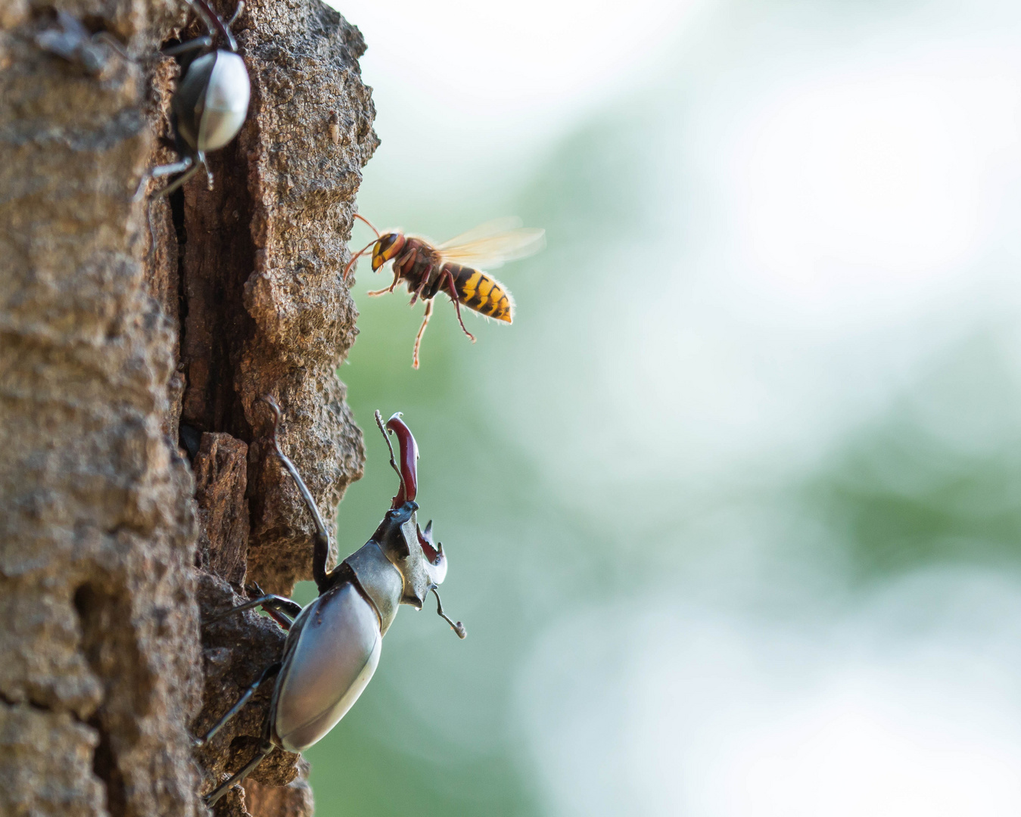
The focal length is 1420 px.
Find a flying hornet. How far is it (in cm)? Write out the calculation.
Location: (454, 268)
Edge pixels: (344, 277), (544, 243)
Apparent size = sqrt((544 - 344)**2 + (277 - 243)**2) = 203 px
Real size ~ 3.2 cm
Depth = focal length * real size / apparent size = 1420 * 3.2 / 203 = 22.4 cm
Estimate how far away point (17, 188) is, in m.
0.12
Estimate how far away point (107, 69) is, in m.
0.12
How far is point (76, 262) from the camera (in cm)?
12.3
